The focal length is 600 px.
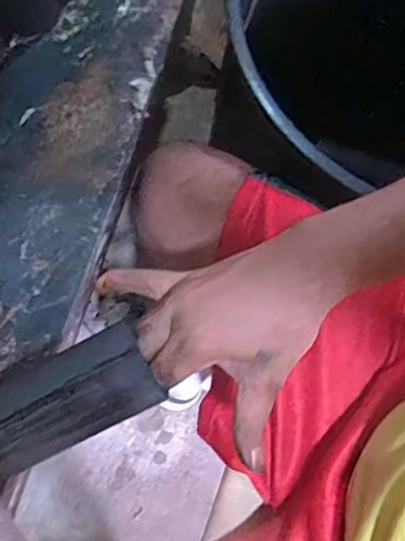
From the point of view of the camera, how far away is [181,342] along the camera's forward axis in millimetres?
348

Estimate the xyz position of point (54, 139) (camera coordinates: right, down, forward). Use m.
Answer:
(-0.130, -0.114, 0.512)

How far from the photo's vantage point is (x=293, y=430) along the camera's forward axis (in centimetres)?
52.1

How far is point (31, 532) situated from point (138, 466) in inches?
7.32

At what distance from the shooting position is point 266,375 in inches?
14.33

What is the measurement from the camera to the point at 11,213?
0.481 metres

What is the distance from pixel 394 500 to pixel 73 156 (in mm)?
351

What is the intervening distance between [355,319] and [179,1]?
33.8 centimetres

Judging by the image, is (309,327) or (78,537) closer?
(309,327)

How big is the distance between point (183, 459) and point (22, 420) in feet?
2.110

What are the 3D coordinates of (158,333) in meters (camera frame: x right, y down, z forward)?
(-0.027, 0.037, 0.351)

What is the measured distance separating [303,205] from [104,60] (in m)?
0.222

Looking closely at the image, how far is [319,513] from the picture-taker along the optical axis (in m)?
0.457

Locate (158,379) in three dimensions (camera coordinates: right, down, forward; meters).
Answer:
(-0.027, 0.065, 0.355)

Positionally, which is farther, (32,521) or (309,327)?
(32,521)

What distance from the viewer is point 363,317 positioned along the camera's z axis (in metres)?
0.500

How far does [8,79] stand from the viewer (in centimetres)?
53.2

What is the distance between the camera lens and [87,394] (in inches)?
13.57

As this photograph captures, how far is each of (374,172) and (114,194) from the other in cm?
66.7

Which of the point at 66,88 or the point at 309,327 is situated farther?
the point at 66,88

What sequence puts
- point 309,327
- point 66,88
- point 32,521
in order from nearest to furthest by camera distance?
point 309,327, point 66,88, point 32,521

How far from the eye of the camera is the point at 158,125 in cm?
115.4

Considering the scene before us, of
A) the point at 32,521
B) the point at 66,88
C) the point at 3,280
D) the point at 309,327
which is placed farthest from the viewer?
the point at 32,521
